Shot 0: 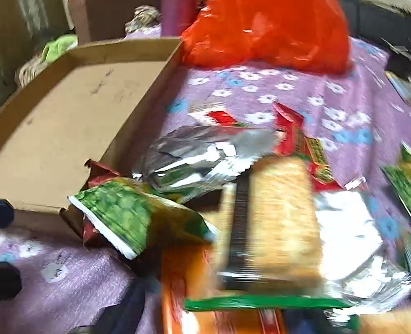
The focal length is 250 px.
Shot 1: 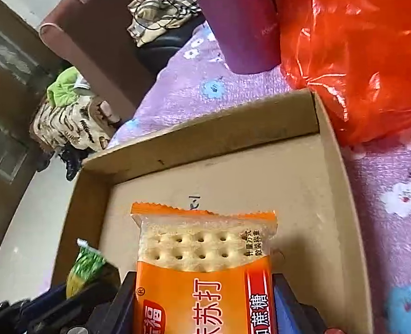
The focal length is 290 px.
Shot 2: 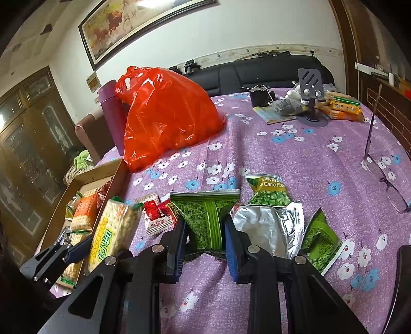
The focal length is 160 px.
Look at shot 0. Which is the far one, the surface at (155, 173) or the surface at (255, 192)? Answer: The surface at (155, 173).
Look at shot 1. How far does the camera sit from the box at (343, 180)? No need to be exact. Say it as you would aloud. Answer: One hundred twenty-six millimetres.
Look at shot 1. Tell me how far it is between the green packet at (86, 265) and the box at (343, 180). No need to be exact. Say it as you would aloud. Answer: One hundred forty-four millimetres.
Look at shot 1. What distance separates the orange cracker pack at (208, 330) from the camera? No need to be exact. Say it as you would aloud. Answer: Eighty-nine millimetres.
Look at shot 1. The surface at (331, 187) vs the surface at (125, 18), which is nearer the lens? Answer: The surface at (331, 187).
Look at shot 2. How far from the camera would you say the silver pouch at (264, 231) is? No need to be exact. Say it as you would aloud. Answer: One hundred thirty-seven millimetres.
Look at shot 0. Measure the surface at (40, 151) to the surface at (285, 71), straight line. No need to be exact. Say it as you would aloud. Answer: Three hundred seven millimetres.
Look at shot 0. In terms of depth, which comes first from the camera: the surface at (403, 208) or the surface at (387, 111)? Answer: The surface at (403, 208).
